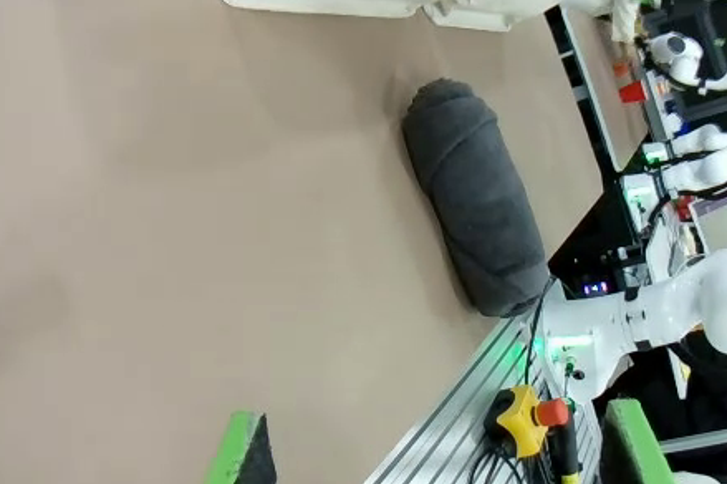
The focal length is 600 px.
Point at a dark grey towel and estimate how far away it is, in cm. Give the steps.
Location: (477, 188)
Endpoints: (435, 214), (521, 179)
Size in the image = √((521 − 435)² + (214 − 179)²) = 93 px
Physical size ≈ 8.0 cm
Depth = focal length × physical size / size in the image = 600 × 8.0 / 93 = 51.6 cm
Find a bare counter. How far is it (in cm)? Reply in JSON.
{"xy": [96, 214], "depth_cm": 24.7}
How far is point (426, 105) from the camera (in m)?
0.482
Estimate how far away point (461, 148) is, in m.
0.480
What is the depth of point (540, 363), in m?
0.998
